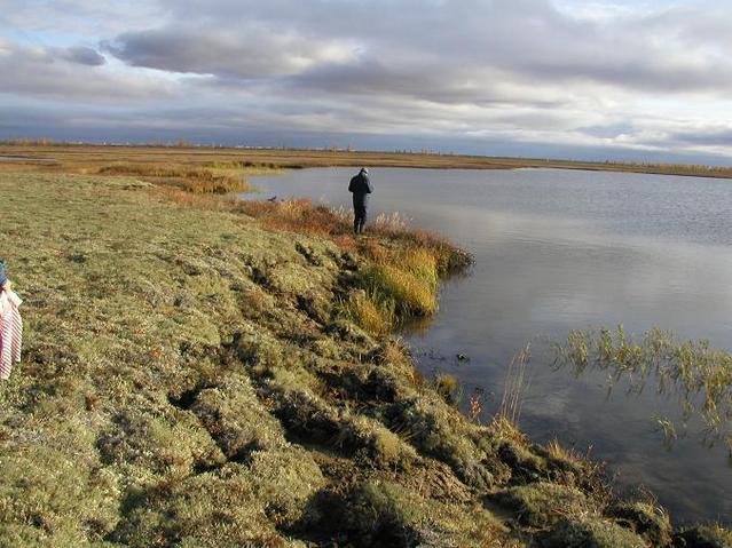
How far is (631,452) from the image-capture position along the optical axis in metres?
13.1

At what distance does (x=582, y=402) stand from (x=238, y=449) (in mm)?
9625

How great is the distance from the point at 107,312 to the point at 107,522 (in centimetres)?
682

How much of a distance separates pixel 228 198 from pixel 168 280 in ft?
82.3

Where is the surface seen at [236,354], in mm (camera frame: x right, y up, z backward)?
(-2644, -1638, -13000)

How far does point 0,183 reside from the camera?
35.0 meters

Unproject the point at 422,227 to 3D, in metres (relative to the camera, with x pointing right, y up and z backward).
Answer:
(3.78, 3.16, -42.84)

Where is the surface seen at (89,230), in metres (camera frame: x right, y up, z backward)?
(-9.18, 1.45, -21.16)

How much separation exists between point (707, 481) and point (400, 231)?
23019 mm

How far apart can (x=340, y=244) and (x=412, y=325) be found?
24.3 ft

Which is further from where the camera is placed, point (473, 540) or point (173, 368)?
point (173, 368)

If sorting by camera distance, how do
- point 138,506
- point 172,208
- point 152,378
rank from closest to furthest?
point 138,506, point 152,378, point 172,208

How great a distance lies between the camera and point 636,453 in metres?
13.0

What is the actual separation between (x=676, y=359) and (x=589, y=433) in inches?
253

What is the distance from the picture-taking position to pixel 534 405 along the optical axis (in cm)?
1524

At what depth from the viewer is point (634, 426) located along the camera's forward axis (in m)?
14.4

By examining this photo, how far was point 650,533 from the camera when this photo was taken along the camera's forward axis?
9.59 metres

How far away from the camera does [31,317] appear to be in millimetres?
11664

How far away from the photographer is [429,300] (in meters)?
23.7

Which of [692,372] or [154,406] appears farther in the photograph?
[692,372]

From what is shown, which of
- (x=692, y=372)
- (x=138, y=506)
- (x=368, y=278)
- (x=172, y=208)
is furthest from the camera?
(x=172, y=208)

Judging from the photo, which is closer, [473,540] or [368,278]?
[473,540]

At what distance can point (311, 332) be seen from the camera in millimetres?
16406
